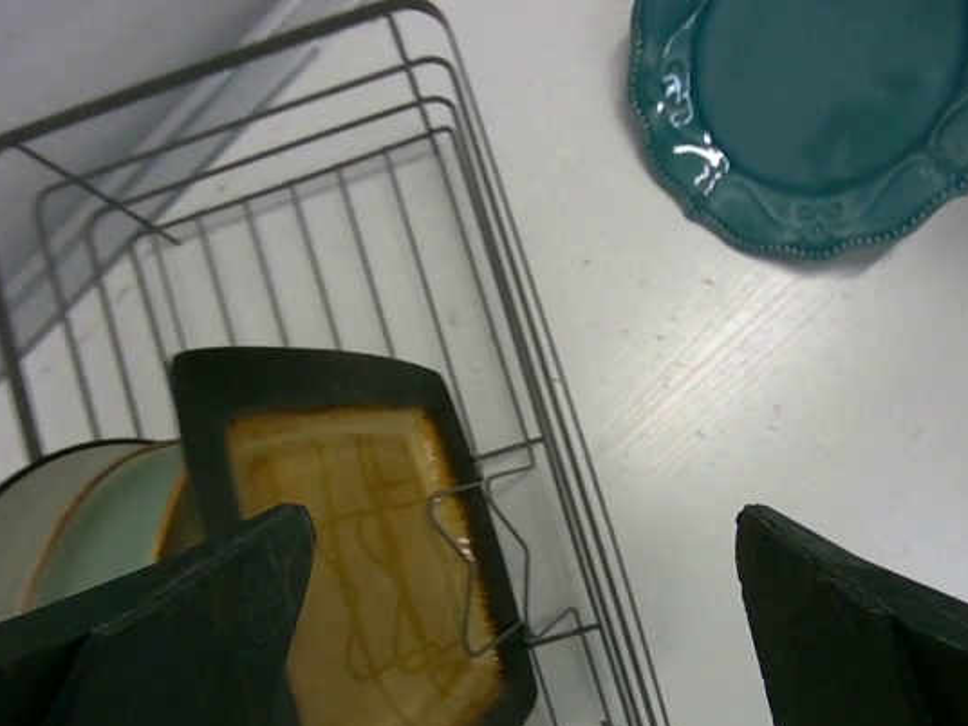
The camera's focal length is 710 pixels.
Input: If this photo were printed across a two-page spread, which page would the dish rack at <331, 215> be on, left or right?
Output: left
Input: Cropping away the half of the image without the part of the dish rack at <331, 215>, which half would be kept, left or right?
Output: left
